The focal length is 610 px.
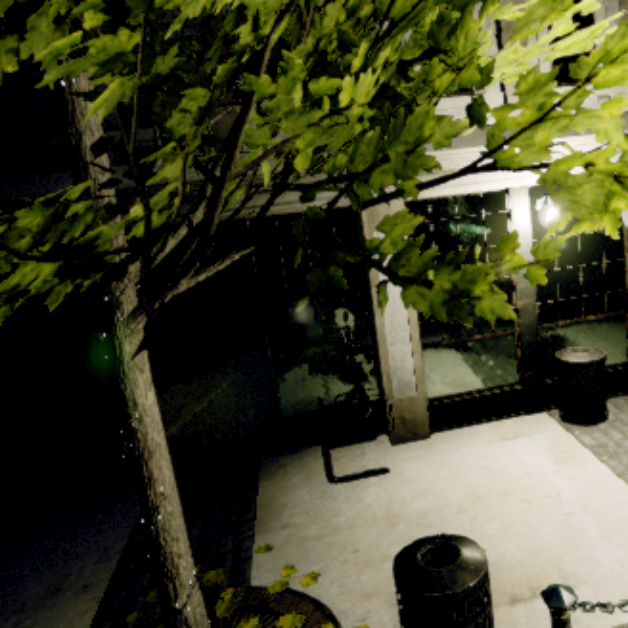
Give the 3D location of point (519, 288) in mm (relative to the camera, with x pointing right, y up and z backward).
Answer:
(2625, 335, -7407)

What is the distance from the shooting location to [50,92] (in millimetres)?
6933

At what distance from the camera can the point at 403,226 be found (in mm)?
2843

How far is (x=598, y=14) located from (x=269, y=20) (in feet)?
20.7

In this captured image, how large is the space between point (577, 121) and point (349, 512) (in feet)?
16.0

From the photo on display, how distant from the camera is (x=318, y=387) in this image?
797 centimetres

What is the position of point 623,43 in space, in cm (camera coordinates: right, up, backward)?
(142, 125, -256)

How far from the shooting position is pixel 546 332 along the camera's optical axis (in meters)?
7.63

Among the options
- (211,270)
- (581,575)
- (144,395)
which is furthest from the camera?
(581,575)

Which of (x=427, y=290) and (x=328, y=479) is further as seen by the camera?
(x=328, y=479)

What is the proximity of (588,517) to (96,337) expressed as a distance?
18.8 ft

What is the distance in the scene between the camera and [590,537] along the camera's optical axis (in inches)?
204

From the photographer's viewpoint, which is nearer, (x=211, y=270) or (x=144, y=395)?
(x=211, y=270)

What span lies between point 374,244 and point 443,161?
4276mm

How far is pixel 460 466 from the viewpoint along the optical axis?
6.85 meters

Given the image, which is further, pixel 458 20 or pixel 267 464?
pixel 267 464

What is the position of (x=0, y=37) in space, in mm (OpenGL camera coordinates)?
(-645, 591, -1407)

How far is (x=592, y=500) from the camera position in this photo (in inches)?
224

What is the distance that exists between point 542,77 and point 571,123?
0.34 m

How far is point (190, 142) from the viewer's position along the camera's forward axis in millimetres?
2455

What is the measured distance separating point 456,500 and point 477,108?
4.81m

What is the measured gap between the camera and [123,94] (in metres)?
1.89

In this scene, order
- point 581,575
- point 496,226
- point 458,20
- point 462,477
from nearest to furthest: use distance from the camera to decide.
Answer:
point 458,20 → point 581,575 → point 462,477 → point 496,226
